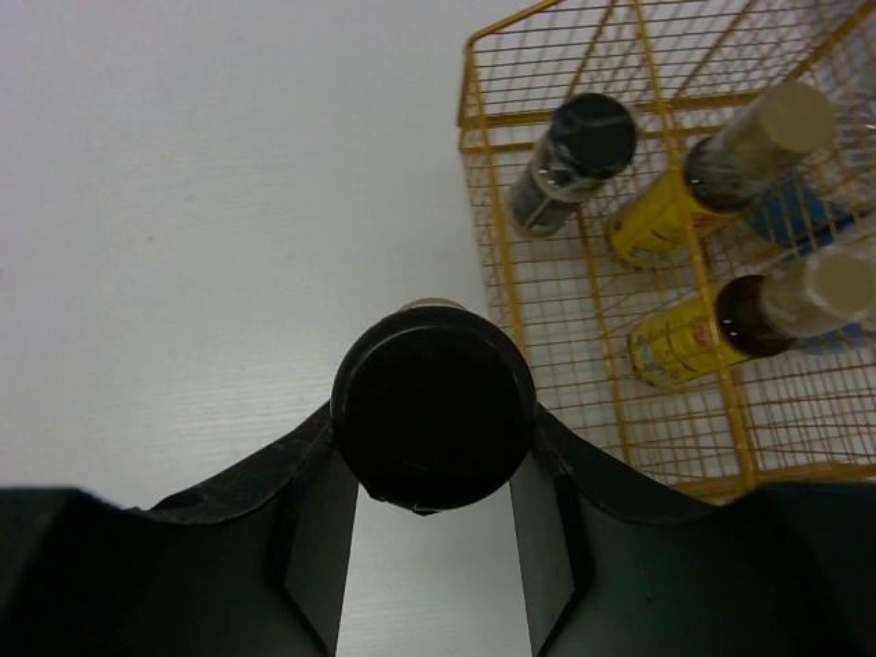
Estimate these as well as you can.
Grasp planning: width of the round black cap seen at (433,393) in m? 0.043 metres
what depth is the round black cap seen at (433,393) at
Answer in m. 0.112 metres
